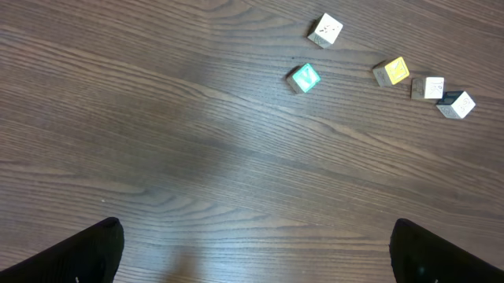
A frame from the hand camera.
Question: How much approach distance remains between the fingertips and the yellow block seen at (396, 67), in mm?
Answer: Estimated 297 mm.

Question: Q: lateral offset of the yellow block seen at (396, 67) from the end effector's fingertips. (Unit: mm)
Answer: 202 mm to the right.

Question: Measure how far the yellow block seen at (396, 67) sits above or below the gripper's centerline in the wrist view. (Unit: mm)
Answer: Offset is 8 mm up.

